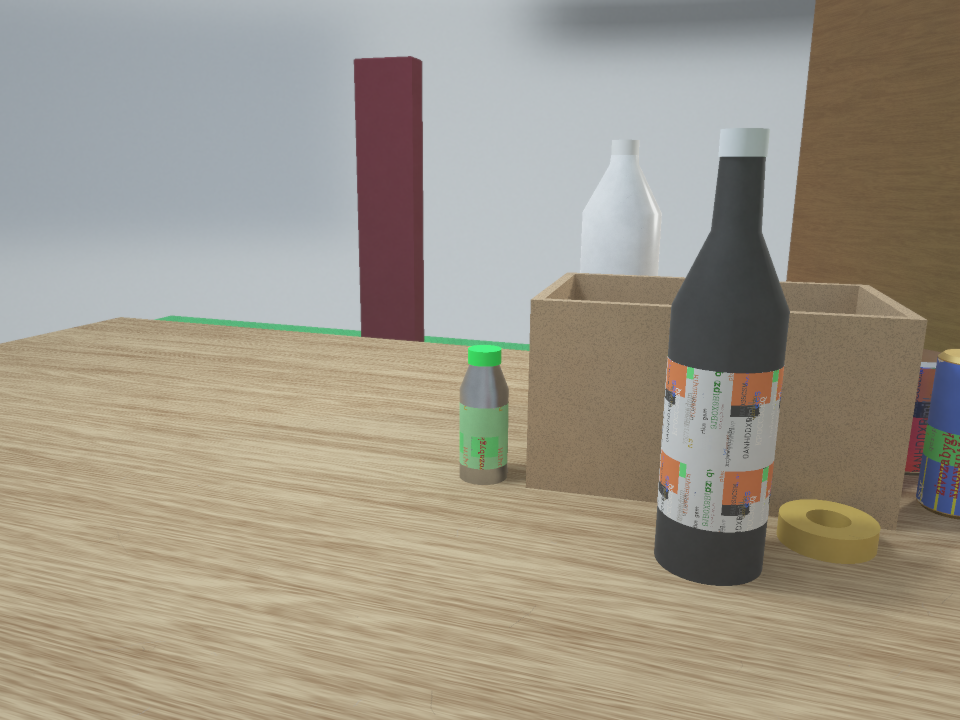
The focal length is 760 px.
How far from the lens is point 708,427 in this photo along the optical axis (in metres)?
0.495

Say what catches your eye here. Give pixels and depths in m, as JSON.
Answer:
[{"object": "bottle", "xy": [483, 418], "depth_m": 0.667}]

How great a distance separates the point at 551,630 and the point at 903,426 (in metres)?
0.327

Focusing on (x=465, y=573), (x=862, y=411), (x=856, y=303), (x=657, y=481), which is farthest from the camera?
(x=856, y=303)

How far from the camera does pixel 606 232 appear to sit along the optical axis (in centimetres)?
82.2

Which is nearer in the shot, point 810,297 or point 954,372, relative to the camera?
point 954,372

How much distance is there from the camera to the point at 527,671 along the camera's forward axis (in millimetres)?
425

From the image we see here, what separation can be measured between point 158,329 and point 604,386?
38.89 inches

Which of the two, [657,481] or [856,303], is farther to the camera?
[856,303]

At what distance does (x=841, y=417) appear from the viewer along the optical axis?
0.593 metres

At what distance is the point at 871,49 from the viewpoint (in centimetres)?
482.2

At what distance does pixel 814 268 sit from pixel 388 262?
4.187 metres

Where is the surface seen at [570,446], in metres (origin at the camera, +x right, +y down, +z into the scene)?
(0.079, 0.075, 0.658)

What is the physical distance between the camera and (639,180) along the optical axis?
82.5 centimetres

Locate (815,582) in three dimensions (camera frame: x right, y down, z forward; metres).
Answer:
(0.232, 0.154, 0.523)

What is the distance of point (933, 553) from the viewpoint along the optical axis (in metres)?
0.565

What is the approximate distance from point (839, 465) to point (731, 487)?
157 mm

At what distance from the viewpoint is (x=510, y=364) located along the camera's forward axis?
112.4 centimetres
